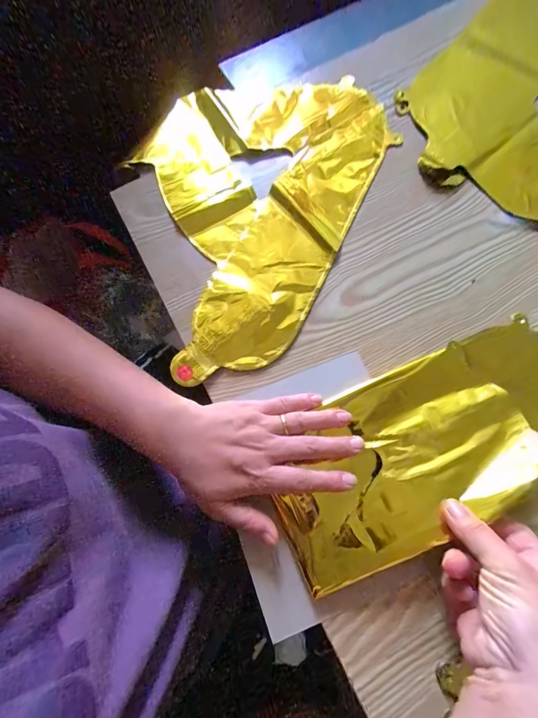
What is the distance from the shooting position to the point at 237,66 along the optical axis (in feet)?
1.543

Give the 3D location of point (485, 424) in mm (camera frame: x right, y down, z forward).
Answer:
(187, 57, 275)

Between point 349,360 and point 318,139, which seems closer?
point 349,360

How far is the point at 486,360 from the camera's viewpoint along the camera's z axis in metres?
0.299

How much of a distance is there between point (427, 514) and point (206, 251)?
32.5cm

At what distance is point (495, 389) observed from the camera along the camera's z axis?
28.7 centimetres

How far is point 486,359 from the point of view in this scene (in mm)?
300

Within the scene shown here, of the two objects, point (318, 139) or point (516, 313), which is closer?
point (516, 313)

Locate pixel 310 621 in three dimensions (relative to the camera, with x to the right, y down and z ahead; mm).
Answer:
(33, 207, 251)

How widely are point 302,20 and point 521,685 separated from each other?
772 mm

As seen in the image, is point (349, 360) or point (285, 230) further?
point (285, 230)

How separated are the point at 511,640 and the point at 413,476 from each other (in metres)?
0.106

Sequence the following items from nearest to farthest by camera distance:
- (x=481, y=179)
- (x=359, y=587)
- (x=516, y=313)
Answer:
(x=359, y=587) < (x=516, y=313) < (x=481, y=179)

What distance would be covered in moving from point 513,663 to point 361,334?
0.241 meters

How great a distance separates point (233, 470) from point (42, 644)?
0.137 meters

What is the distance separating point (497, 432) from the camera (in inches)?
10.61

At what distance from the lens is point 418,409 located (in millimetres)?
287

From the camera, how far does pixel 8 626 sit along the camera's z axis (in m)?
0.150

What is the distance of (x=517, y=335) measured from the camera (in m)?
0.310

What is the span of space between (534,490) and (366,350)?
18.3 cm

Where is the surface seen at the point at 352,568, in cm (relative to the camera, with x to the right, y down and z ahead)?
(6.5, 16.4, 24.9)

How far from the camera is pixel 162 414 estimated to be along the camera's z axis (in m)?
0.256

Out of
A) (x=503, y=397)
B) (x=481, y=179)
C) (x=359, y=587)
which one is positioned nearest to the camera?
(x=359, y=587)
